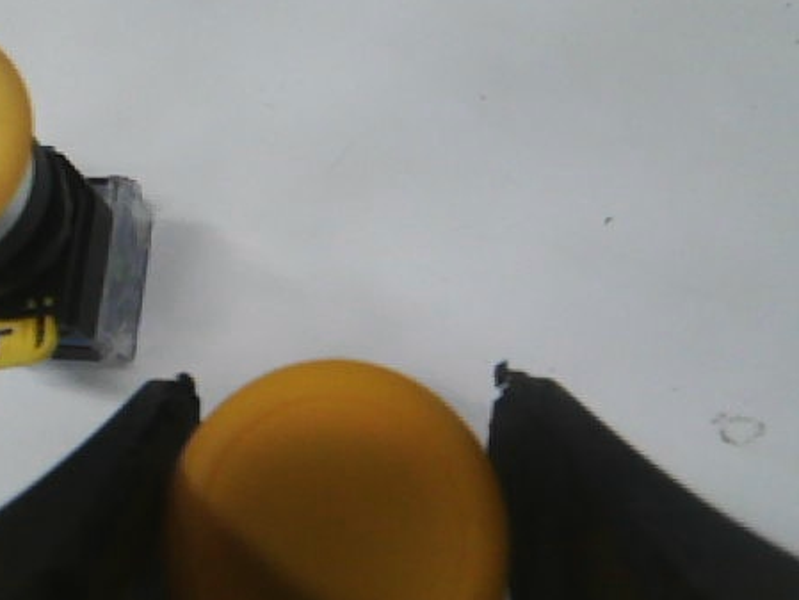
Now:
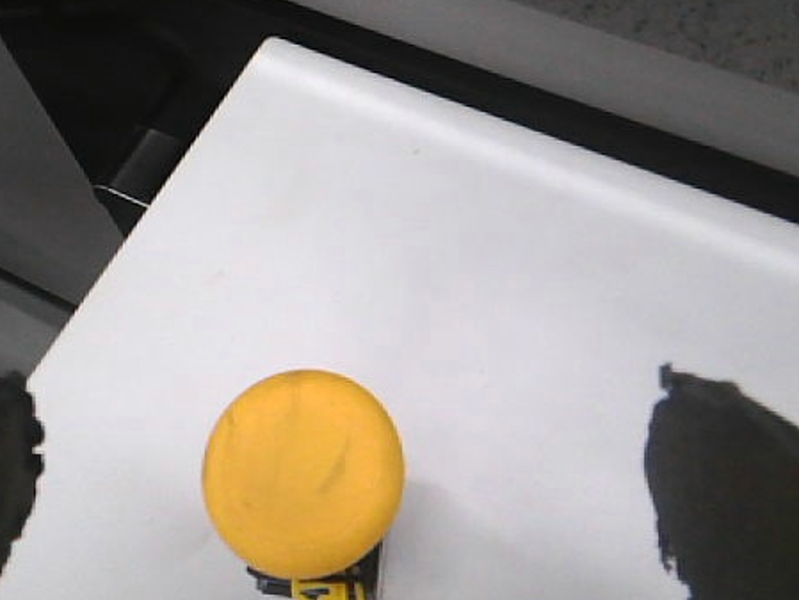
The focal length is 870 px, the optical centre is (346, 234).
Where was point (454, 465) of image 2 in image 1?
[226, 198]
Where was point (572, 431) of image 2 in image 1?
[369, 146]
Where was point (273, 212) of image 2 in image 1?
out of view
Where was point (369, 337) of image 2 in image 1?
[123, 60]
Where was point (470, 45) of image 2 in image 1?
out of view
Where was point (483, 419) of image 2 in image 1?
[262, 142]
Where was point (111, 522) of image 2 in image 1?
out of view
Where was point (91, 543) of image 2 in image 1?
out of view
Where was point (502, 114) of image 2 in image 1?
out of view
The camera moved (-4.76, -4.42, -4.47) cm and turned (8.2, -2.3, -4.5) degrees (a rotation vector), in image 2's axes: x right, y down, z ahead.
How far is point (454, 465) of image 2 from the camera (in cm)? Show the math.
Match in image 1: (226, 198)
Lens distortion: small
Without the rotation = (226, 198) rotated by (-8.2, 2.3, 4.5) degrees = (259, 315)
Shift in x = 259 - 454 = -195 px
Pixels from centre = 259 - 346 = -87 px
Depth = (focal length * move right - pixels from centre * move ahead) / shift = (870 * (-4.76) - (-87) * (-4.47)) / (-195) = (-4141.2 - 388.89) / (-195) = -4530.09 / (-195) = 23.2 cm
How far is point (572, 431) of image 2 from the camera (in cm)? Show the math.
Match in image 1: (369, 146)
Lens distortion: small
Without the rotation = (369, 146) rotated by (-8.2, 2.3, 4.5) degrees = (406, 274)
Shift in x = 406 - 572 = -166 px
Pixels from centre = 406 - 346 = 60 px
Depth = (focal length * move right - pixels from centre * move ahead) / shift = (870 * (-4.76) - 60 * (-4.47)) / (-166) = (-4141.2 - (-268.2)) / (-166) = -3873 / (-166) = 23.3 cm
